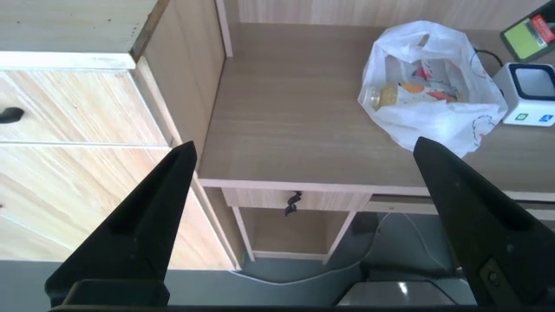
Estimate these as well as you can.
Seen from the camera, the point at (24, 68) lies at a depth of 12 in.
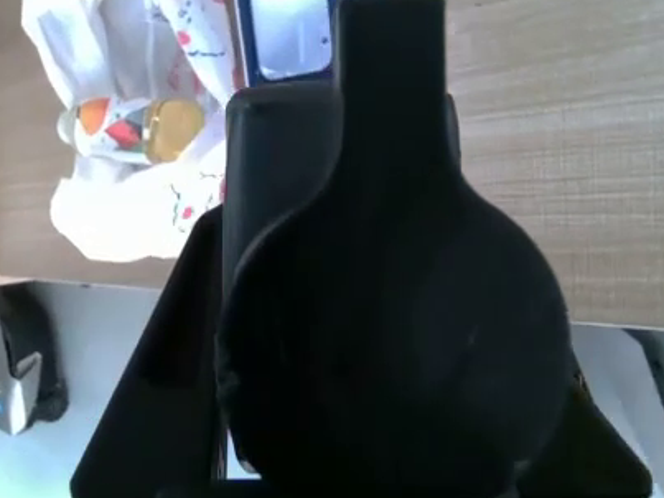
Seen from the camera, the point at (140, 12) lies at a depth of 21 in.
